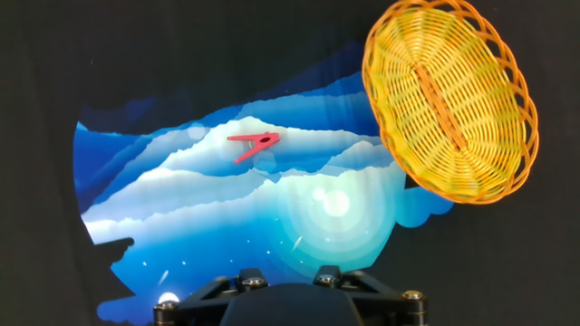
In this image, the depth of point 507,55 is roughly 41.1 cm.
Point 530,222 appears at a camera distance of 44.0 cm.
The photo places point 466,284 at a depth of 44.2 cm.
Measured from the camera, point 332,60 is 44.8 cm away.
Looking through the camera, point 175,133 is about 45.3 cm away.
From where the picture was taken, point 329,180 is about 44.7 cm away.
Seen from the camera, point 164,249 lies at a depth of 45.2 cm.
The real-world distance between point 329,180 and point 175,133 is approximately 17.8 cm.
